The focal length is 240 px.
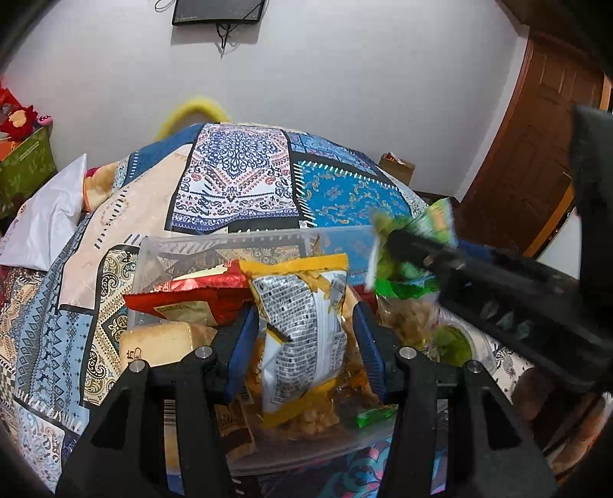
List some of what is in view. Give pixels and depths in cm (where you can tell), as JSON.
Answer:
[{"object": "wooden door", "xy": [536, 153]}, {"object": "clear plastic bin", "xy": [180, 249]}, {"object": "pale bread pack", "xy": [161, 340], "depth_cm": 8.6}, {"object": "white pillow", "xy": [50, 214]}, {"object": "red packet", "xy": [192, 295], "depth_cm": 10.8}]

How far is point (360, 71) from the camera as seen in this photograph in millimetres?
954

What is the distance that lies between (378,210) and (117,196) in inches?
16.53

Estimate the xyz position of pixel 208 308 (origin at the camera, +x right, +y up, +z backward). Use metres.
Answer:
(-0.054, -0.033, -0.118)

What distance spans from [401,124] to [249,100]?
907 mm

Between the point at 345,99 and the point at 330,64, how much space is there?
215mm

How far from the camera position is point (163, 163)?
0.31 m

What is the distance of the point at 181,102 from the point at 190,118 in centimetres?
10.3

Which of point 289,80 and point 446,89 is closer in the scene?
point 289,80

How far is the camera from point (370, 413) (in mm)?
123

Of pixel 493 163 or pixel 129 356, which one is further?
pixel 493 163

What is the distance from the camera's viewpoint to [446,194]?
180.3 cm

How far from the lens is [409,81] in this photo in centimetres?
101.9

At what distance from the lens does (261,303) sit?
0.338ft

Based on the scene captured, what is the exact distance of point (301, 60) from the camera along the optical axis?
0.87 metres

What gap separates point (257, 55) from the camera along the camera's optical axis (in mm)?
802

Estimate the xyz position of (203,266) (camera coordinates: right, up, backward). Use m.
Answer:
(-0.106, -0.020, -0.223)

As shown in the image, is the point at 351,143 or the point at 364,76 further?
the point at 351,143
